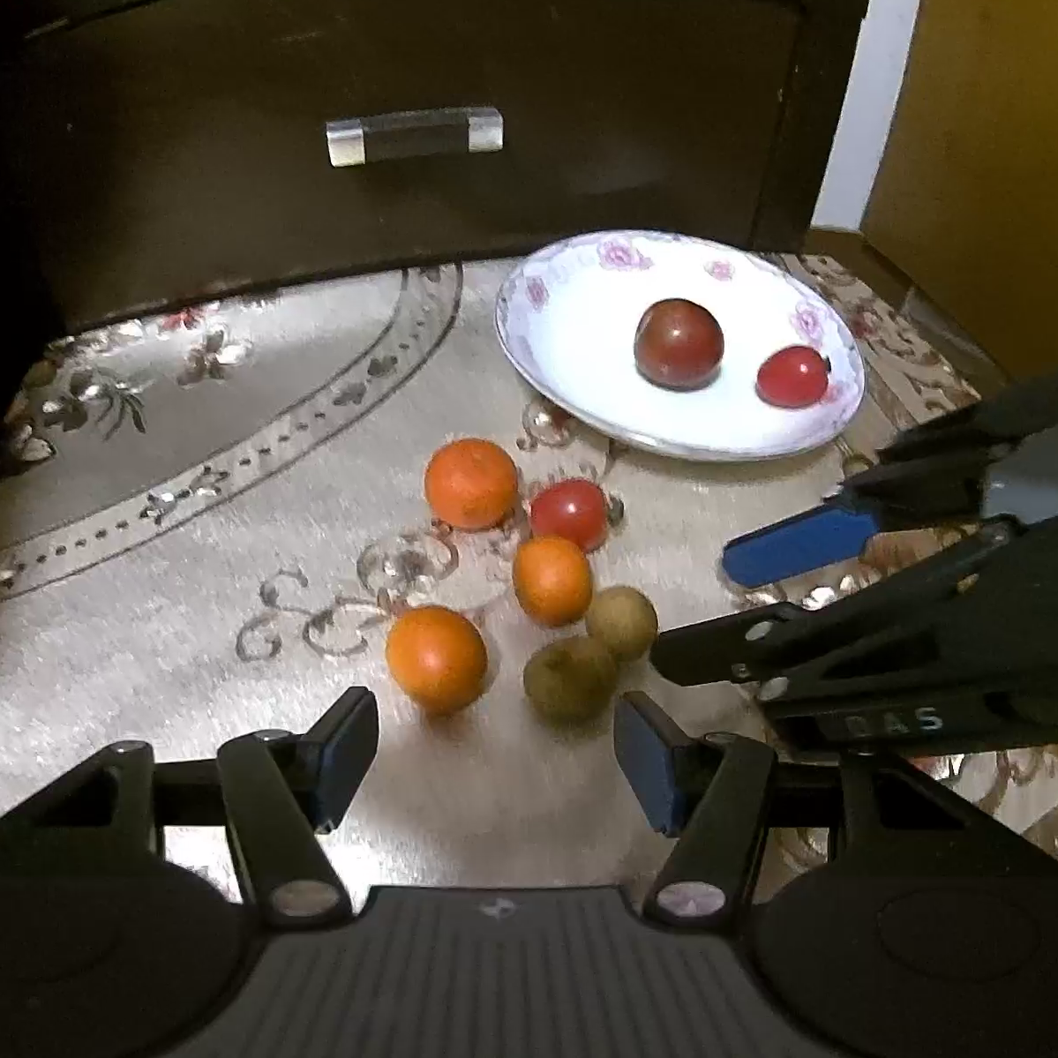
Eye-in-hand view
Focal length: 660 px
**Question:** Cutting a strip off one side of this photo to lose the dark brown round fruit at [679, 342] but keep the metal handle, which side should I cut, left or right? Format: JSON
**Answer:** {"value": "right"}

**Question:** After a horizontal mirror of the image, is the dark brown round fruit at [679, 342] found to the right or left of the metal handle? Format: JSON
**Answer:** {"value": "left"}

